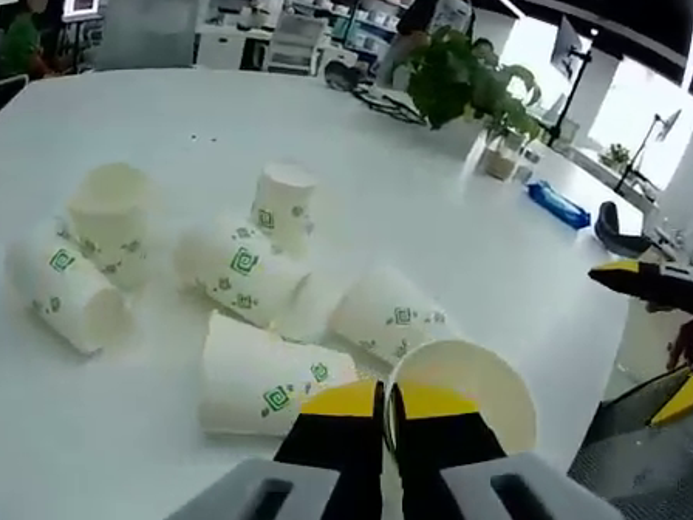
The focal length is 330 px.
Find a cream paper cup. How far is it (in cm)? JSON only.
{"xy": [384, 313], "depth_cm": 21.4}
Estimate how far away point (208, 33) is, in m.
2.041
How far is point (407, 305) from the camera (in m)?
0.218
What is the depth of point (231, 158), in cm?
42.3
